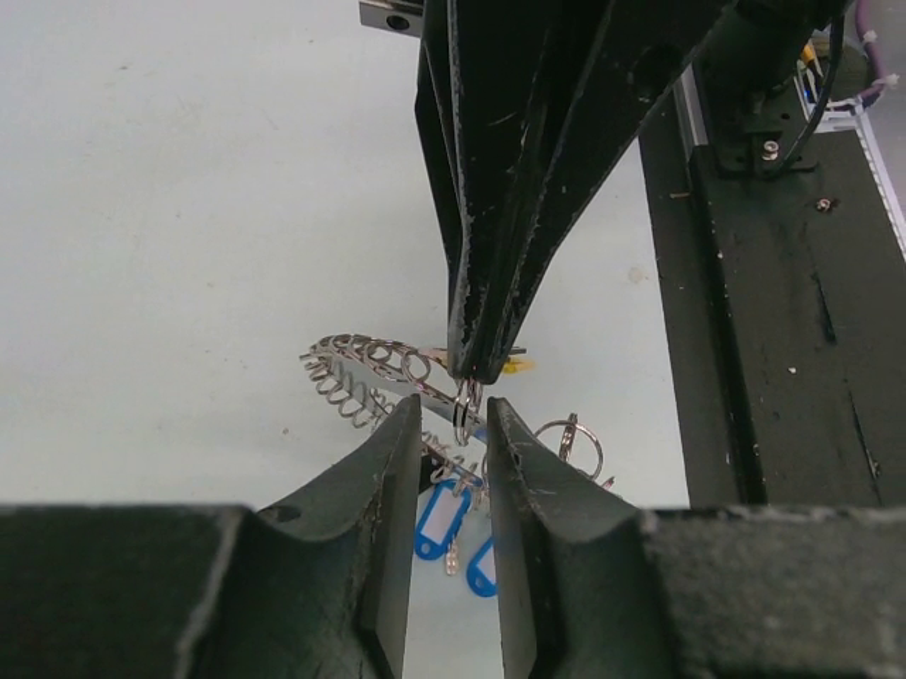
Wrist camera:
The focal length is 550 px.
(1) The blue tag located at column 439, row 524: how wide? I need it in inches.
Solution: 0.9
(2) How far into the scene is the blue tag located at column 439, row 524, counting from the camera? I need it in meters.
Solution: 0.325
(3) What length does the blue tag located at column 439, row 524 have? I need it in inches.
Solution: 1.6
